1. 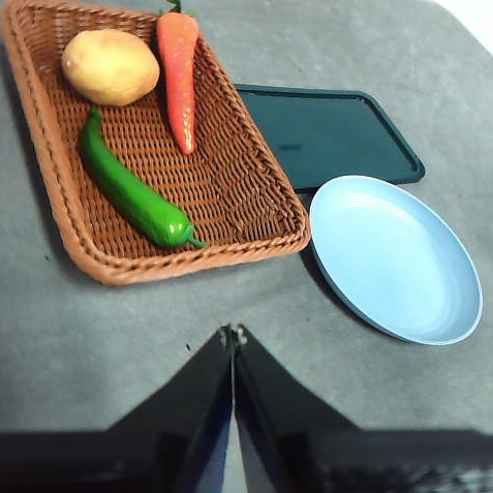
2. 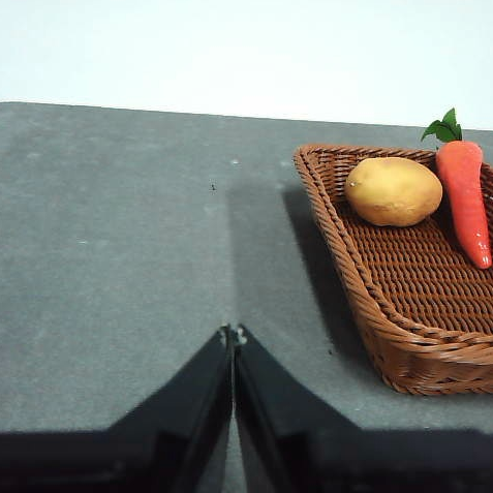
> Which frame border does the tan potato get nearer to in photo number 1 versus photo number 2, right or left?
Left
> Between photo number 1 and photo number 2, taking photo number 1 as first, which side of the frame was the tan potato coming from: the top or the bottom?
The top
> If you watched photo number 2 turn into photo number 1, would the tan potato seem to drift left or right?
Left
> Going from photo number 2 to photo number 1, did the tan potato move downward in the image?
No
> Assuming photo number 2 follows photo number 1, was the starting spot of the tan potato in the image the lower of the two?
No
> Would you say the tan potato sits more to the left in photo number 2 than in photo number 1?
No
